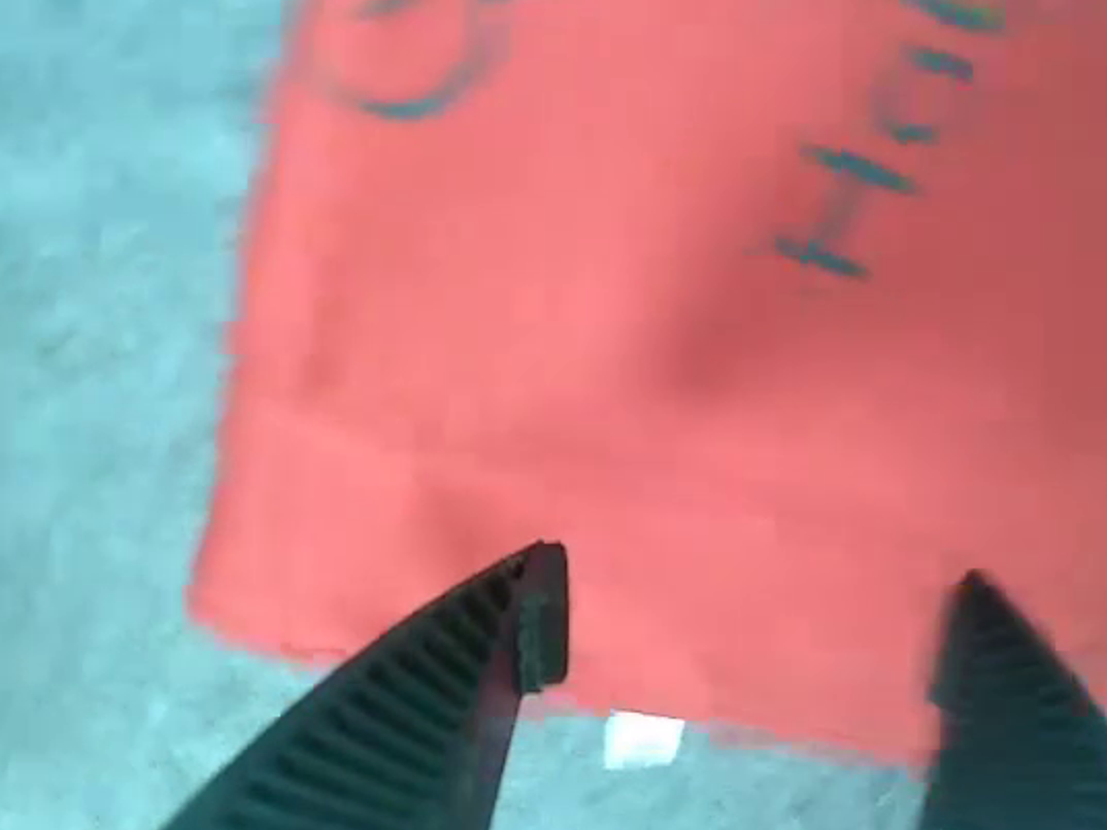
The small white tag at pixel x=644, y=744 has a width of 16 millimetres.
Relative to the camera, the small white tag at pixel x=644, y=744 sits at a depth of 204 millimetres.
